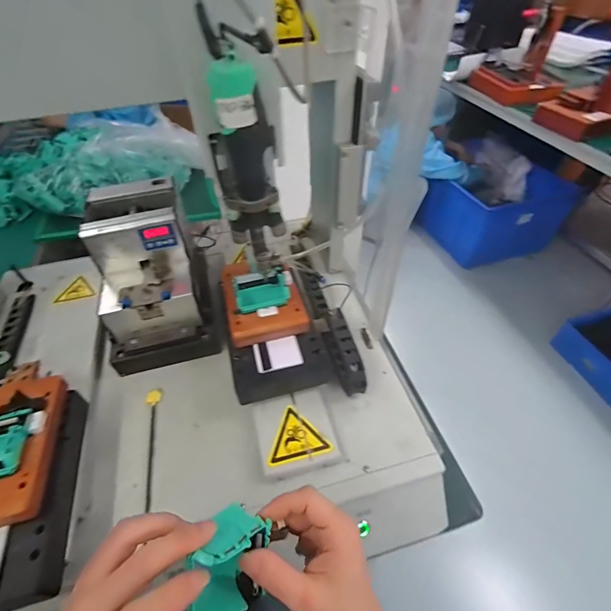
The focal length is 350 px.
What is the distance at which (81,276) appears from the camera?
638 millimetres

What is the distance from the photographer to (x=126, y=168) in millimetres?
1006

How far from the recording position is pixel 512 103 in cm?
155.4

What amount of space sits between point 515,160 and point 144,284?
235.8cm

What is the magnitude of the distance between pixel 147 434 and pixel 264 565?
0.26 m

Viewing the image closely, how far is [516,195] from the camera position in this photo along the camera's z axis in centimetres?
204.1

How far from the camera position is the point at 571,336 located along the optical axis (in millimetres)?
1509

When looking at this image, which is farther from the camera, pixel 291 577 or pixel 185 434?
pixel 185 434

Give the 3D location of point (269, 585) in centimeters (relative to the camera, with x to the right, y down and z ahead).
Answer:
(-2.6, 20.3, 25.4)

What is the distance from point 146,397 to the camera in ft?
1.60

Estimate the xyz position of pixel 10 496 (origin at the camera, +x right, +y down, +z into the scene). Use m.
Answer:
(-0.271, 0.175, 0.319)

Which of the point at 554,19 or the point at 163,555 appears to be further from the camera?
the point at 554,19

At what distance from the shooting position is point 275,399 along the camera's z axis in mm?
454

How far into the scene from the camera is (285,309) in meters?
0.47

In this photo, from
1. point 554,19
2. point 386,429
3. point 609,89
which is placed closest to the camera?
point 386,429

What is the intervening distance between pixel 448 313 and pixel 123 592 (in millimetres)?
2532

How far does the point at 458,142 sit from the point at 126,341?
2423mm

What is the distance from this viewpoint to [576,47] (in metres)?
1.99

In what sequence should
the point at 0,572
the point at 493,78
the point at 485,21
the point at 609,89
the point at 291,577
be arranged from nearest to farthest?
the point at 291,577
the point at 0,572
the point at 609,89
the point at 493,78
the point at 485,21

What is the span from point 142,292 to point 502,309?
2248mm

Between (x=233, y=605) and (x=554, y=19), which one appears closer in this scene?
(x=233, y=605)

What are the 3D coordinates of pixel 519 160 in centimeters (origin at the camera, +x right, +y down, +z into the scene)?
(125.6, -85.0, 208.4)

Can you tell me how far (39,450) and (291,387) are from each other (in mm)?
272
